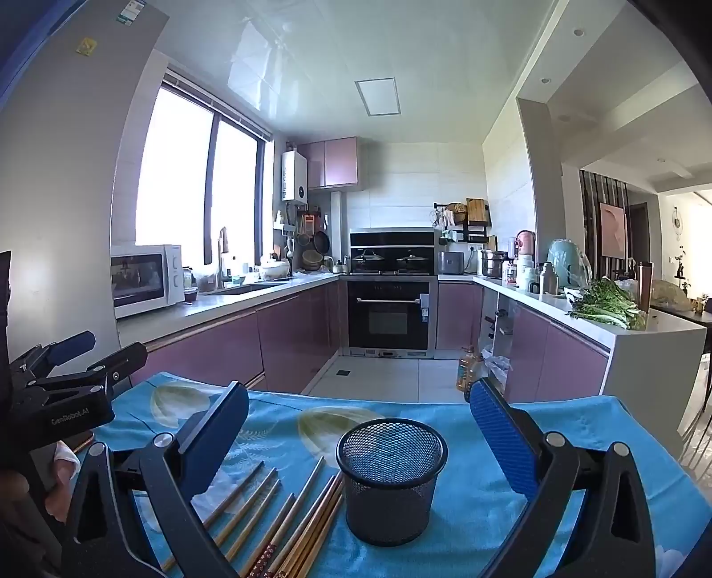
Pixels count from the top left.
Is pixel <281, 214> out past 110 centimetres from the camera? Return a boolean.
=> True
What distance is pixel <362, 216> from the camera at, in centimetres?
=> 289.5 centimetres.
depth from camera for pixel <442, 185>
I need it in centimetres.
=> 266.3 centimetres.
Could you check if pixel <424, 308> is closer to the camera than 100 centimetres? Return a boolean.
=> False
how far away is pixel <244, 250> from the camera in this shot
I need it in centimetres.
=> 221.8 centimetres.
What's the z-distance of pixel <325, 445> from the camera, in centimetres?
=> 32.4 centimetres.
